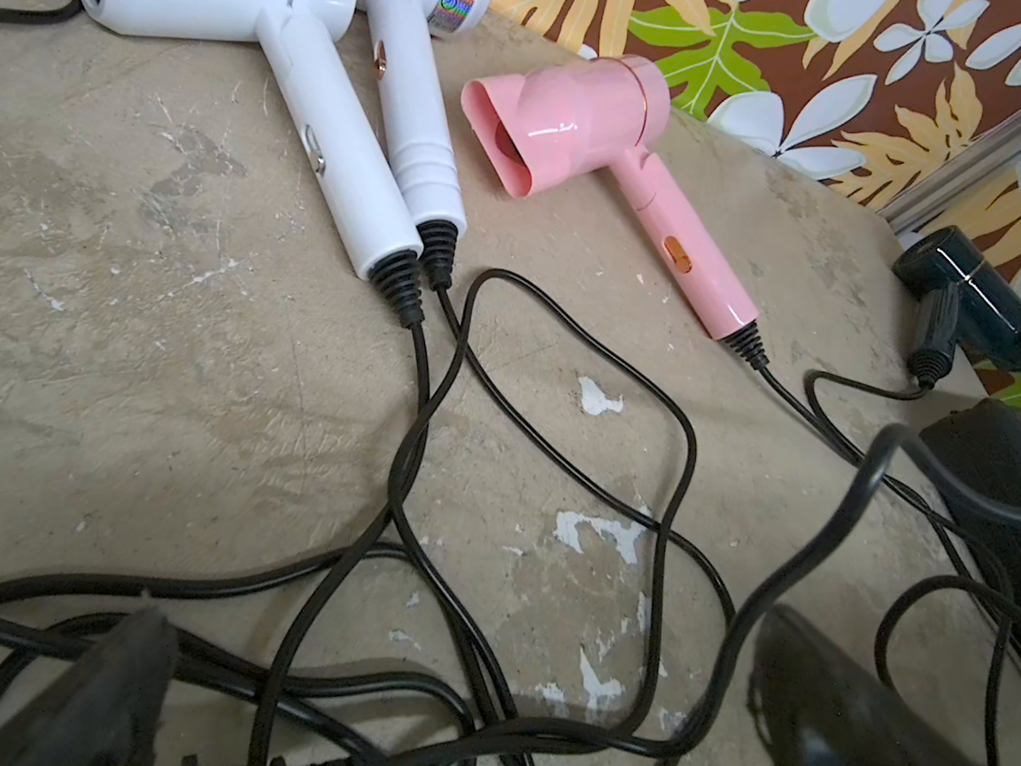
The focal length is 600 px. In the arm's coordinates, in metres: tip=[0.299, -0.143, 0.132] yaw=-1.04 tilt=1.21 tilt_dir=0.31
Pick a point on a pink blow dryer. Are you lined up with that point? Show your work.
Pink blow dryer: at (574, 119)
Where the gripper would land if it went straight down: (280, 723)
Error right in the picture ≈ 0.101 m
Error up in the picture ≈ 0.276 m
Picture right, in the arm's axes = (cos(yaw), sin(yaw)) = (cos(-1.04), sin(-1.04)) = (0.506, -0.862)
Picture up, in the arm's axes = (-sin(yaw), cos(yaw)) = (0.862, 0.506)
Move = error right × picture right + error up × picture up = 0.101 × (0.506, -0.862) + 0.276 × (0.862, 0.506) = (0.289, 0.053) m
Target = tip + move = (0.299, -0.143) + (0.289, 0.053) = (0.588, -0.090) m
Distance to move = √(0.289² + 0.053²) = 0.294 m
Lined up (within 0.02 m)? 0.294 ≥ 0.02, so no
